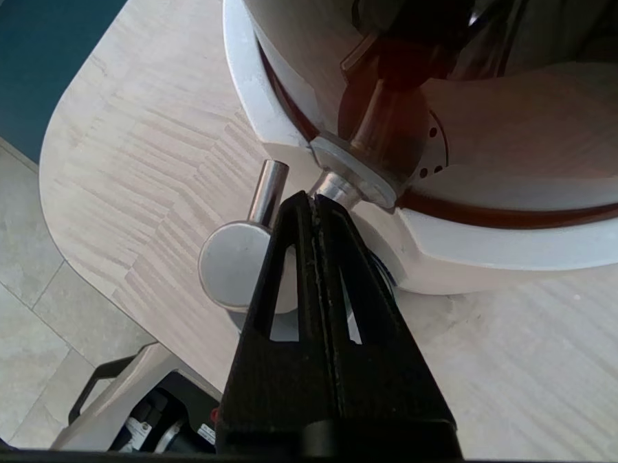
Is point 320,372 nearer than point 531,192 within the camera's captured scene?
Yes

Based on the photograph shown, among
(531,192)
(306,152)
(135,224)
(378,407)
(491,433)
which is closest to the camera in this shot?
(378,407)

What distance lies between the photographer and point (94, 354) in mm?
1211

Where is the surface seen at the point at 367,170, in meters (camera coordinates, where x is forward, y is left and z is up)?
(0.130, -0.016, 0.018)

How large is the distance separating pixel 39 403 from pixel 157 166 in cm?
116.7

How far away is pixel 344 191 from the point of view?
136mm

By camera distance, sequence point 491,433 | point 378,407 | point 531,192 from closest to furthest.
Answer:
point 378,407 < point 531,192 < point 491,433

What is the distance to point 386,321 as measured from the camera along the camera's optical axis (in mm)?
89

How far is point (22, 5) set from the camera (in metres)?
0.884

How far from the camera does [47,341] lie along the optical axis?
1.248 m

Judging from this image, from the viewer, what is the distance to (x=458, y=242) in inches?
5.61

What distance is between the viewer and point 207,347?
385mm

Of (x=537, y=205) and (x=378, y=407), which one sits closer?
(x=378, y=407)

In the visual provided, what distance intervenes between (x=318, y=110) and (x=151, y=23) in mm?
413

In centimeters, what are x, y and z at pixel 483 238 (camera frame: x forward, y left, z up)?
(14.1, -5.3, -0.2)

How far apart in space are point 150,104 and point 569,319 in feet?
1.364

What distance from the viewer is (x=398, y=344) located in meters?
0.083

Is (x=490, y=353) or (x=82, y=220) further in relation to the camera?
(x=82, y=220)

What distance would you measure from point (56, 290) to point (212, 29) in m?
1.131

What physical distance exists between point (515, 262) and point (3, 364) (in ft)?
5.089

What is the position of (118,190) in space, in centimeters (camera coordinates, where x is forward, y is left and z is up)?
(42.5, 19.0, 4.1)

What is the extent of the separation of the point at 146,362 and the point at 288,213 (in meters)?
0.925

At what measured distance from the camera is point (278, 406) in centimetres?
7.1
